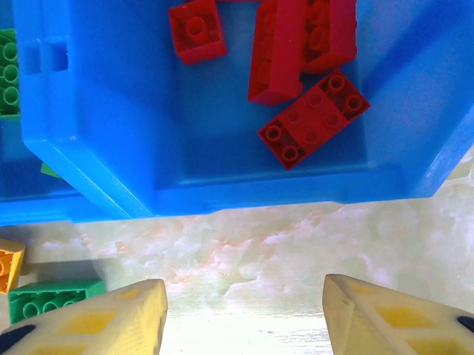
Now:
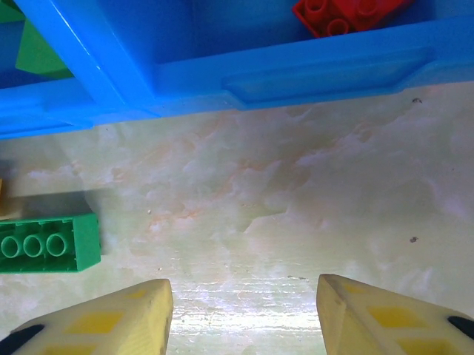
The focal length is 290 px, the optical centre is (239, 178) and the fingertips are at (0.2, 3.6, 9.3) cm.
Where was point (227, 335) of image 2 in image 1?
out of view
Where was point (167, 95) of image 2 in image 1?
[164, 209]
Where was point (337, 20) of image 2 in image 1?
[289, 146]
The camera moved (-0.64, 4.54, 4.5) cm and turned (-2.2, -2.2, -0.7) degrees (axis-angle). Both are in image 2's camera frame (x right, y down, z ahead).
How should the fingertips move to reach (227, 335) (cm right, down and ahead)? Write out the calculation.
Match in image 1: out of view, so can't triangulate
Depth ≈ 16.9 cm
Right of the camera ≈ -0.7 cm
Down from the camera ≈ 9.3 cm
Offset = (right, down, depth) − fingertips = (-0.7, 9.3, 16.9) − (0.2, 3.6, 9.3) = (-0.9, 5.7, 7.6) cm
Would closing now pinch that exact spot? no
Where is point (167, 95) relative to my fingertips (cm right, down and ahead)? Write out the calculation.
Match in image 1: (164, 209)
Lens distortion: small
Corrected for the turn = (164, 209) rotated by (2.2, 2.2, 0.7) degrees = (176, 197)
Parallax in y = 197 − 95 = 102 px
Pixels from centre = 197 − 178 = 19 px
Depth = (focal length × move down − pixels from centre × move ahead) / parallax = (290 × 4.54 − 19 × 4.5) / 102 = (1316.6 − 85.5) / 102 = 1231.1 / 102 = 12.1 cm
Right of the camera = (x − centre x) × depth / focal length = (167 − 239) × 12.1 / 290 = -3.0 cm
Down from the camera = (y − centre y) × depth / focal length = (95 − 178) × 12.1 / 290 = -3.5 cm
Offset = (right, down, depth) − fingertips = (-3.0, -3.5, 12.1) − (0.2, 3.6, 9.3) = (-3.2, -7.1, 2.8) cm
Would closing now pinch that exact spot? no
